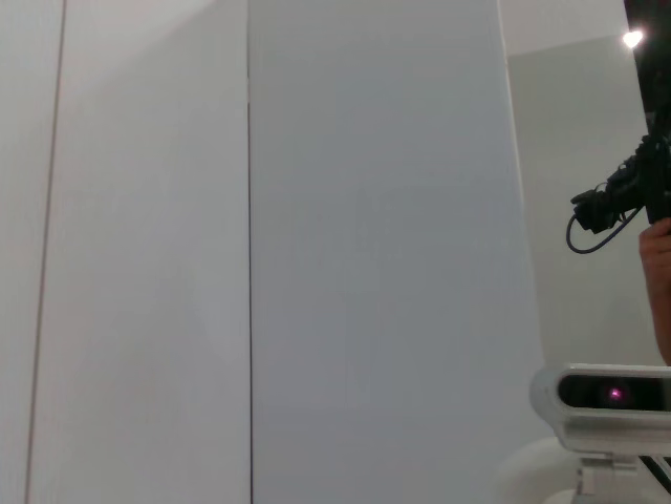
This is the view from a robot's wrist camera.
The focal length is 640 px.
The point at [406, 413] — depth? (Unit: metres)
0.781
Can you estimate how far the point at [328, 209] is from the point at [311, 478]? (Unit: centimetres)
34.8
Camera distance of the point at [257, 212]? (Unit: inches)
35.4
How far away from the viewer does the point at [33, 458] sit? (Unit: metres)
0.511
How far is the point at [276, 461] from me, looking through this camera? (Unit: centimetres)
81.3
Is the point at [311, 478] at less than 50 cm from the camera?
nope
